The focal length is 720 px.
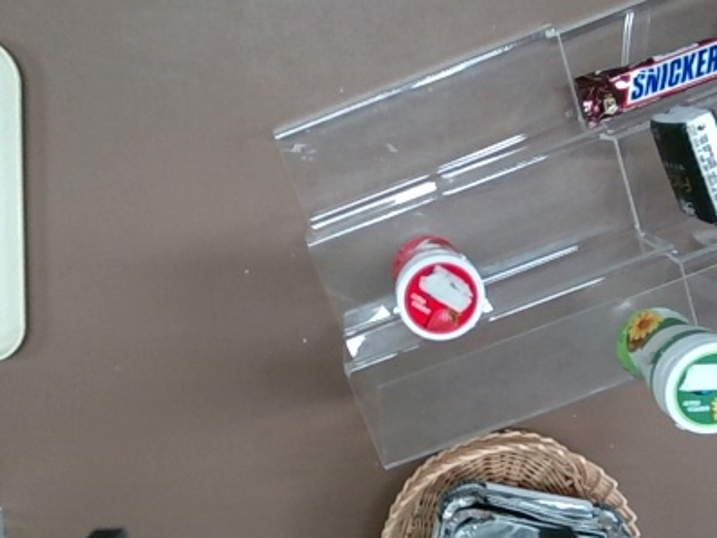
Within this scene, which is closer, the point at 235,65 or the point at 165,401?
the point at 235,65

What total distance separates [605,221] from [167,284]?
0.36m

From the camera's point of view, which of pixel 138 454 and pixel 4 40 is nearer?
pixel 4 40

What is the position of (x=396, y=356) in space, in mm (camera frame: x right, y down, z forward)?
(30, 69, 566)

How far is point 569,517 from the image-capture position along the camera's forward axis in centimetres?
55.6

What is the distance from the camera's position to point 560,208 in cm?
57.7

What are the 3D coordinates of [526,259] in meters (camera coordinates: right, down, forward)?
(0.138, -0.008, 0.584)

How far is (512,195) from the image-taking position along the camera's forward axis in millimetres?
574

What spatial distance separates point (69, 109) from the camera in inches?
22.40

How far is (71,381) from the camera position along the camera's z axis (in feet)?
2.03

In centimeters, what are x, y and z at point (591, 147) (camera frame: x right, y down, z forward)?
(18.5, -9.7, 56.6)

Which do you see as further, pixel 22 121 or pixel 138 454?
pixel 138 454

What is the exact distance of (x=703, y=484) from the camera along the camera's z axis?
627 millimetres

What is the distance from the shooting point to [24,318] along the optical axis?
1.978 feet

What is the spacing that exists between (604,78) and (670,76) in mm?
44

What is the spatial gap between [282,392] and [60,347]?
189 millimetres

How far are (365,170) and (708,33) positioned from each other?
28.2 centimetres

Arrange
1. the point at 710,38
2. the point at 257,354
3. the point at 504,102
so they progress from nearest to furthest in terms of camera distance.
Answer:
1. the point at 710,38
2. the point at 504,102
3. the point at 257,354

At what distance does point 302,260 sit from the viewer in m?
0.59

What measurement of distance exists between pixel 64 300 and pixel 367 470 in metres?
0.29

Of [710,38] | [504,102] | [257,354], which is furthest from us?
[257,354]

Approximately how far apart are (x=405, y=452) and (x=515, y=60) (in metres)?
0.30

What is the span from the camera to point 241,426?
0.62 meters
